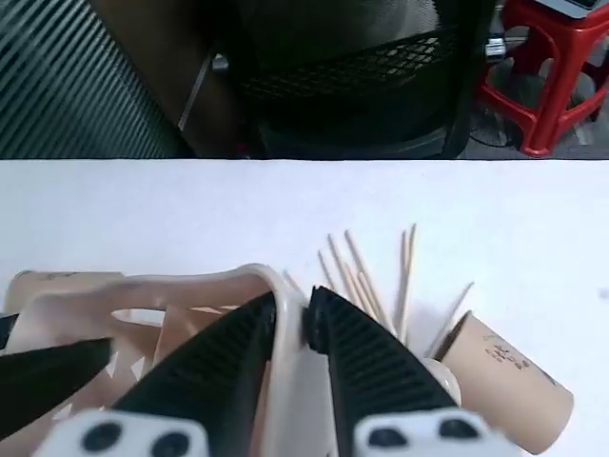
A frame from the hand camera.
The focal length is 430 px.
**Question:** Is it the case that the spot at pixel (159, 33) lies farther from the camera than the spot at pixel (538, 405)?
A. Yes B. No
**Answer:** A.

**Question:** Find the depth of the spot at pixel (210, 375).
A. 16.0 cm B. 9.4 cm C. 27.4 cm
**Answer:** B.

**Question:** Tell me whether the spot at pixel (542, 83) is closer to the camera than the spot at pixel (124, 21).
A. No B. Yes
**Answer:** A.

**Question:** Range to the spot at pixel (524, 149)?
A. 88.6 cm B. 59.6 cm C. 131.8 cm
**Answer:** C.

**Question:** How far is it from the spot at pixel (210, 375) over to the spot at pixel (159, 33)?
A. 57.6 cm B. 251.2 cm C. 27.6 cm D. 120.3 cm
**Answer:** D.

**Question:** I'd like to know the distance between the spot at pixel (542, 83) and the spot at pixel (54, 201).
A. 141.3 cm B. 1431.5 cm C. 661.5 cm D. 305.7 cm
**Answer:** A.

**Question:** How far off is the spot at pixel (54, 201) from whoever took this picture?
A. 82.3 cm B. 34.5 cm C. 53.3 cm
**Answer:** C.

